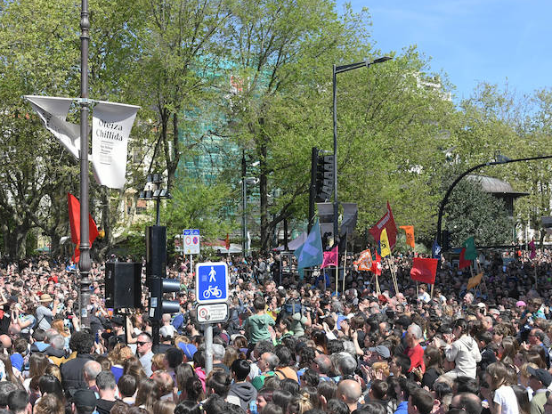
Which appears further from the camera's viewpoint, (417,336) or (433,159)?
(433,159)

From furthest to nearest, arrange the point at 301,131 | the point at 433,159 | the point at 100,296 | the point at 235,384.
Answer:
the point at 433,159 → the point at 301,131 → the point at 100,296 → the point at 235,384

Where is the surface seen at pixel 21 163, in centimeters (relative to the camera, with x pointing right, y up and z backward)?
(-1243, 214, -3887)

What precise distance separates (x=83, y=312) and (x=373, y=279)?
1947cm

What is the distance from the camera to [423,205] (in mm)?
46349

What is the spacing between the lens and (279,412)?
5.96 meters

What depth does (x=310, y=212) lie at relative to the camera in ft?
80.7

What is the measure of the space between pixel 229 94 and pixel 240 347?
29647mm

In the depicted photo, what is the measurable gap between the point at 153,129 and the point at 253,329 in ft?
92.5

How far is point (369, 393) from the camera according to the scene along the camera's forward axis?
737 centimetres

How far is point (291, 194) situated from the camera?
40.8 metres

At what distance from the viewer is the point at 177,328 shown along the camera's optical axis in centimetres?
1653

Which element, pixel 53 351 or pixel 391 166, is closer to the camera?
pixel 53 351

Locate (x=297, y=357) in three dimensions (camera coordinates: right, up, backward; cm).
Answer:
(27, -193, -1055)

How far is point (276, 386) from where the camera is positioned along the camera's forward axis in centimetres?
716

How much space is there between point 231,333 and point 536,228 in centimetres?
5926

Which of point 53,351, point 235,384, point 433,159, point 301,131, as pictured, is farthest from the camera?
point 433,159

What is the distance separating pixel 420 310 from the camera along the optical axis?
1803cm

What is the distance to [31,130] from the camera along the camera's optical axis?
37665 mm

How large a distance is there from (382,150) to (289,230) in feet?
47.8

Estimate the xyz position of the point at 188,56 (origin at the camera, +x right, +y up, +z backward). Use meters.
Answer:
(-4.16, 7.12, -38.16)

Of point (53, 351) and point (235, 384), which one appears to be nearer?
point (235, 384)

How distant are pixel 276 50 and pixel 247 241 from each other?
9792mm
